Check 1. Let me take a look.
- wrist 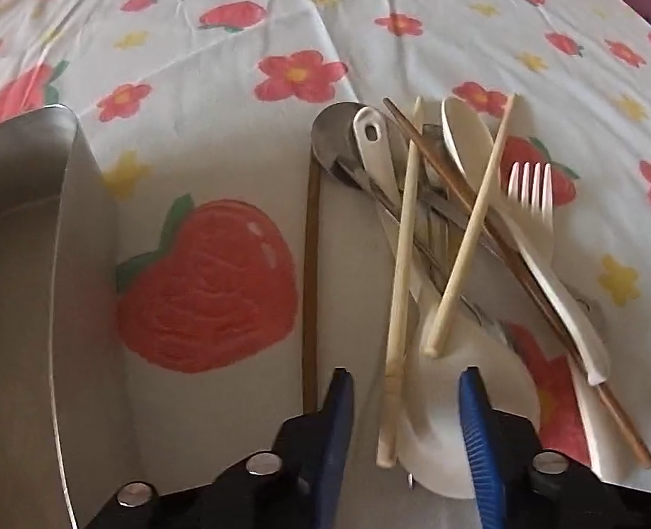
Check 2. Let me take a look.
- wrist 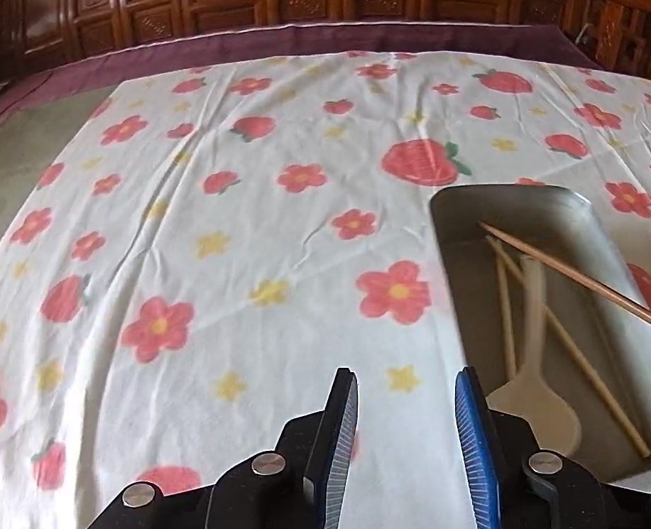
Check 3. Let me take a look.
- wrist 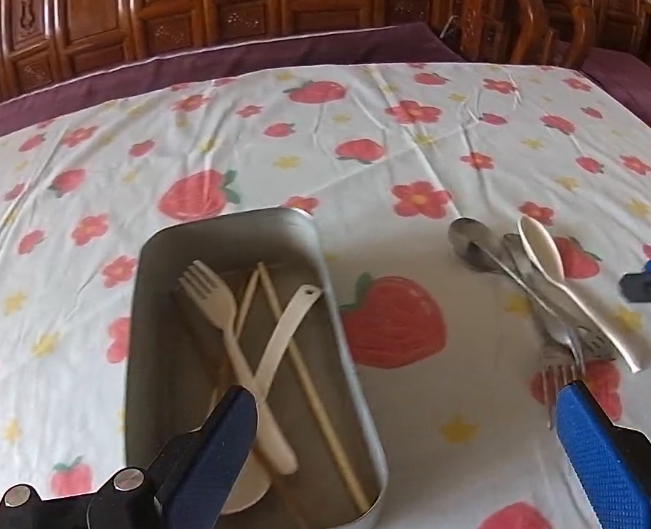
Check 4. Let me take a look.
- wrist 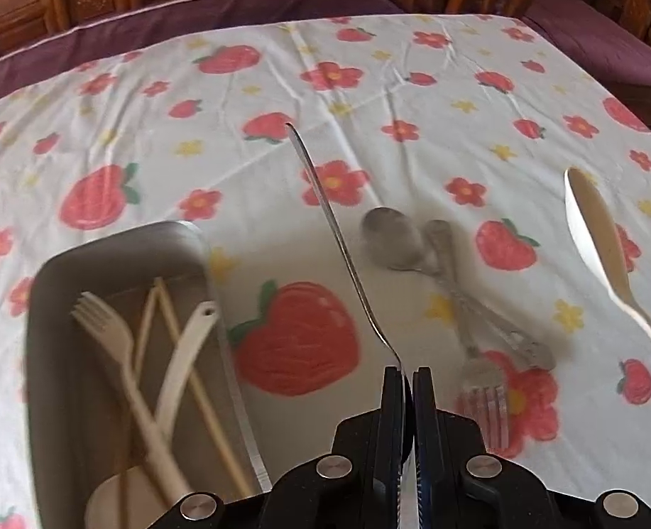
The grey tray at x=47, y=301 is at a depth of 9.3in.
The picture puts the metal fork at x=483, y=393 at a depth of 8.9in.
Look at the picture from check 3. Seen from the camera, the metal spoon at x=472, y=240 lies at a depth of 12.9in.
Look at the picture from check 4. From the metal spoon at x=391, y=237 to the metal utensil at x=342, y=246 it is 1.4in.
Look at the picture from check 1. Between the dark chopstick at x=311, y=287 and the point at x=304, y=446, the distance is 3.5in.
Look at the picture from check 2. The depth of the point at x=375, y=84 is 20.5in.
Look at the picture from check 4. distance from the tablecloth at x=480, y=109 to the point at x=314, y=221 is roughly 9.3in
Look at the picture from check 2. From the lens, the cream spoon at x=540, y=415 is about 8.1in away.
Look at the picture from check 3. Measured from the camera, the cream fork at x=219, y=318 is 11.1in away.
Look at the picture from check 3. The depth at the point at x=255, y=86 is 22.8in.
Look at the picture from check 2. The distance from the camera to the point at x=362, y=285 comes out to 11.9in.
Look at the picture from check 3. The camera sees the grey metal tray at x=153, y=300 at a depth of 10.9in.
